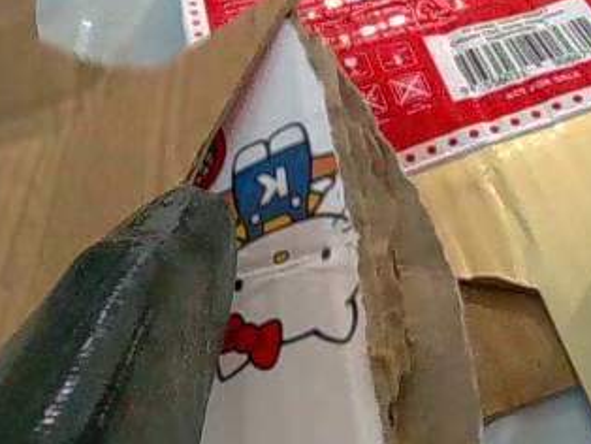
Check: the spot at pixel (236, 273) nearer than 200 millimetres to camera?
A) No
B) Yes
B
Depth estimate for the spot at pixel (302, 115), please.
A) 236 millimetres
B) 472 millimetres
C) 118 millimetres
D) 941 millimetres
C
From the camera, how far is the spot at pixel (398, 160)?
A) 251 millimetres
B) 356 millimetres
C) 177 millimetres
D) 125 millimetres
D
How far into the scene is the spot at pixel (554, 85), counting from the camera?
A) 128 millimetres
B) 219 millimetres
A
How far is the spot at pixel (123, 115) from me, looking through this camera?
A) 145 millimetres
B) 317 millimetres
A
I want to know how far the spot at pixel (31, 375) is from the camera.
A) 146 millimetres
B) 43 millimetres
C) 64 millimetres
D) 97 millimetres
C
